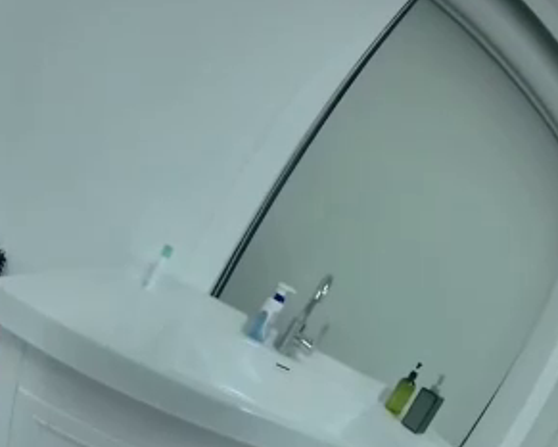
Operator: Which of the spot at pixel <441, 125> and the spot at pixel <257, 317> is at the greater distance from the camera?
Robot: The spot at pixel <441, 125>
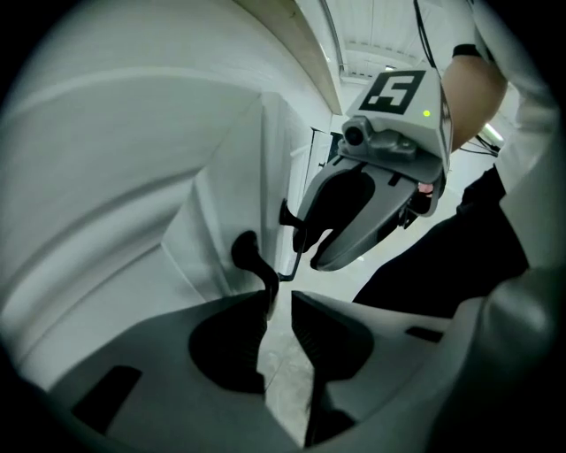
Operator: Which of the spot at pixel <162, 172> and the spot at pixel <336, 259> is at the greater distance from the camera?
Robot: The spot at pixel <336, 259>
